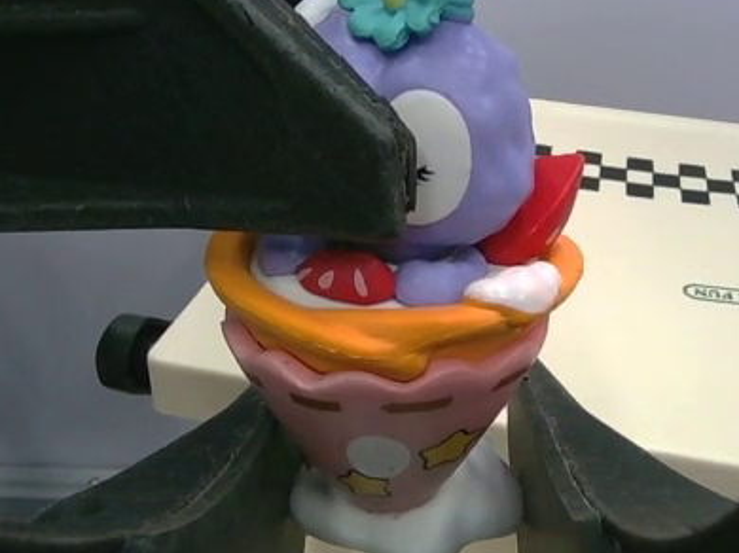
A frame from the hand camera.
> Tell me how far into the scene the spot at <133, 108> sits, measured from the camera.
Around 85 millimetres.
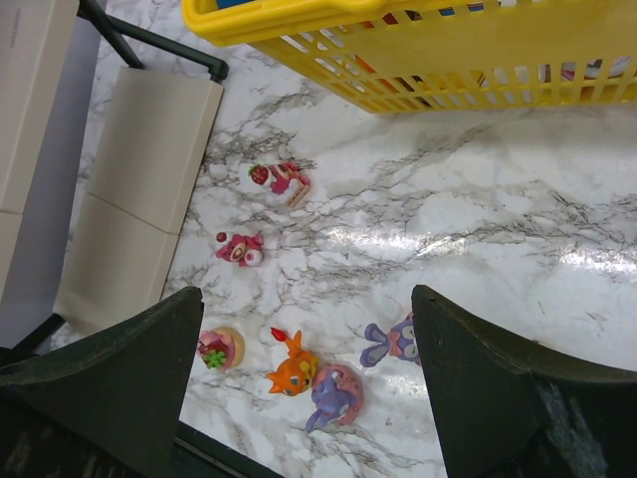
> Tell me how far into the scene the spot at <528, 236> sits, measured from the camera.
Around 360 millimetres.
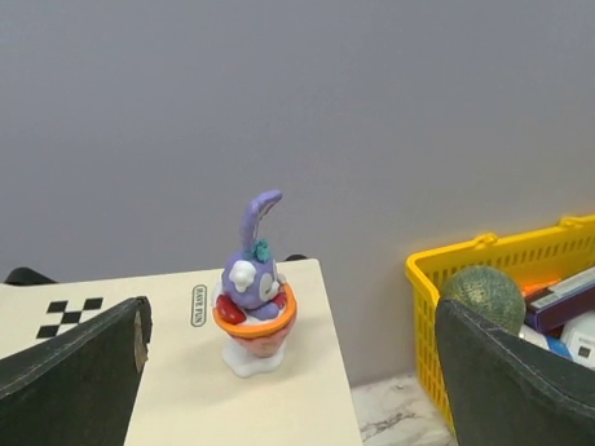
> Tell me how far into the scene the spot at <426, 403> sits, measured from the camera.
Around 793 millimetres.
